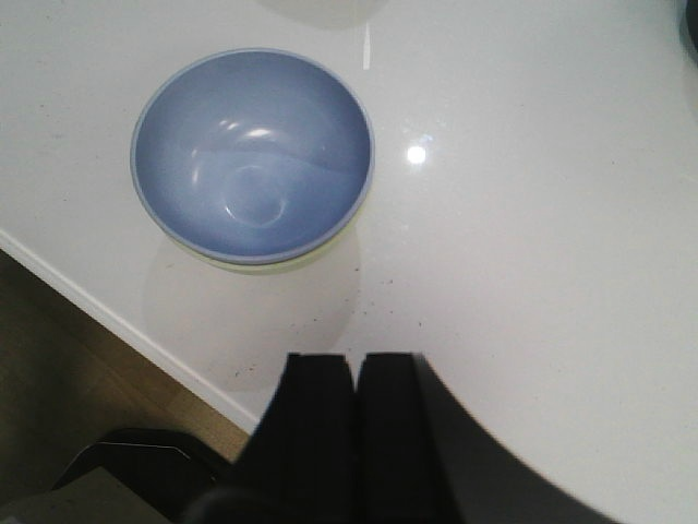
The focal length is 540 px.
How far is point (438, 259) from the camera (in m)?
0.35
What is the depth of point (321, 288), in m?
0.35
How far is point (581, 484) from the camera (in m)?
0.30
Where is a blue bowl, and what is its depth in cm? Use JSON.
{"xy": [253, 144], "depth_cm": 36.0}
